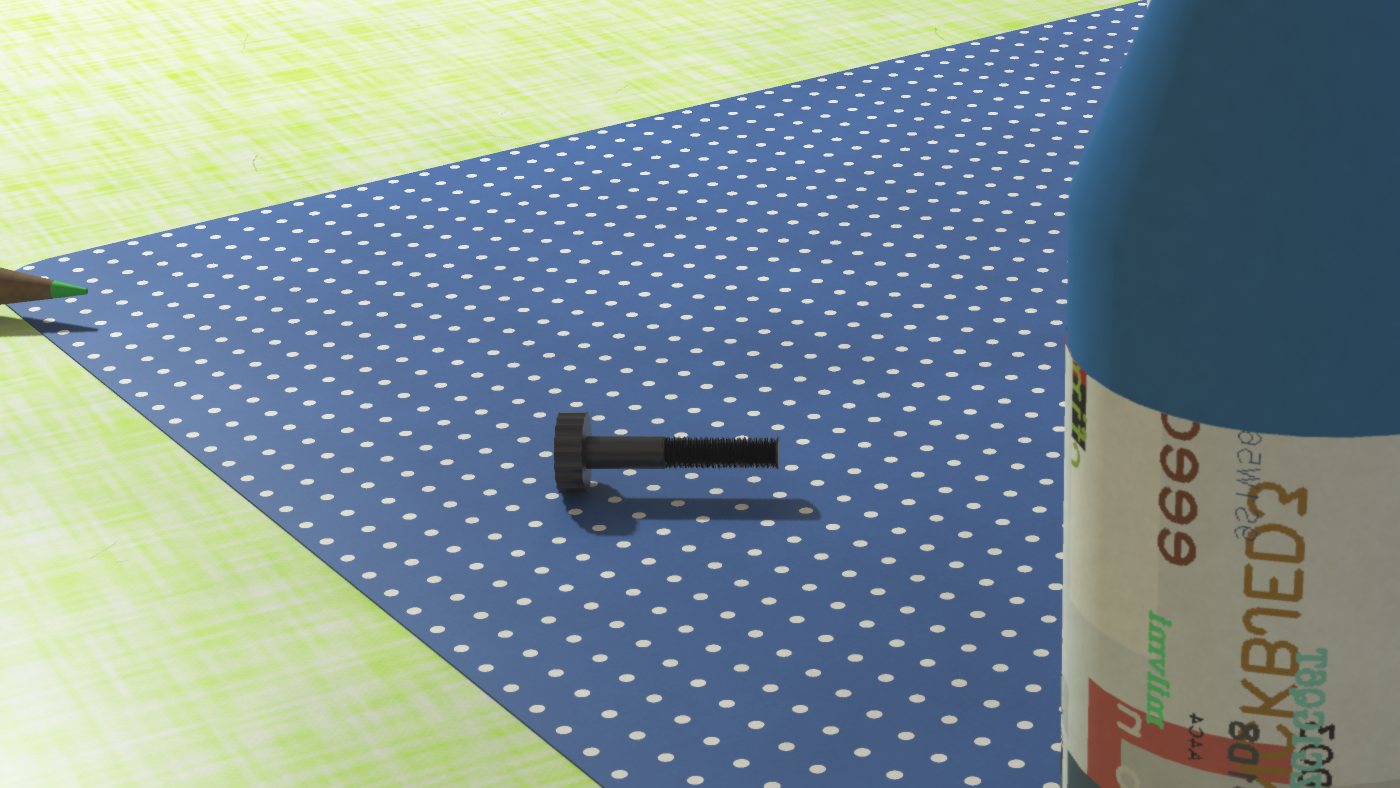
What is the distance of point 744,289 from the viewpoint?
0.608 meters

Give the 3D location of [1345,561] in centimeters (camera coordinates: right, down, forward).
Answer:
(6.6, 1.7, 30.0)

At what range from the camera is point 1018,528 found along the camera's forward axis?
0.501m

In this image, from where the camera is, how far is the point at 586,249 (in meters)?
0.633

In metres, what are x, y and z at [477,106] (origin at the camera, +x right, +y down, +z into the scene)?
(-0.055, -0.071, 0.729)

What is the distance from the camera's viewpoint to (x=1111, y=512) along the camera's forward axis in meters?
0.312

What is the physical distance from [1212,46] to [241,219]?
1.300 ft

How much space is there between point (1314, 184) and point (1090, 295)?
0.096 ft

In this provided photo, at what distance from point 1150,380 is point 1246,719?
0.125ft

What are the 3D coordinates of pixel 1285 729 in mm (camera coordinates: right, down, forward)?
(61, 35, 308)

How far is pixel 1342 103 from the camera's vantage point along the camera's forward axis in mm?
288

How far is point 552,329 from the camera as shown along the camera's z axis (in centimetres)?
59.1

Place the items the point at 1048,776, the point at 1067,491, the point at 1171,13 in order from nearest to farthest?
the point at 1171,13, the point at 1067,491, the point at 1048,776

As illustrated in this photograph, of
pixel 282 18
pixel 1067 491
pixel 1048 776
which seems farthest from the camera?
pixel 282 18

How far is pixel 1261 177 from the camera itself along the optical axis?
290 mm

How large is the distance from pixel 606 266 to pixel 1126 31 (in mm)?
205

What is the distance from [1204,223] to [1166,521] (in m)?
0.033

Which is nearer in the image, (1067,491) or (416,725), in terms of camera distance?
(1067,491)

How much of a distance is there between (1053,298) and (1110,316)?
294 millimetres

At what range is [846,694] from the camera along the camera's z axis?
45.1 centimetres

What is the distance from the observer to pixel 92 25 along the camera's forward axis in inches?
31.87

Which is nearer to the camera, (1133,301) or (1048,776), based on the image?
(1133,301)
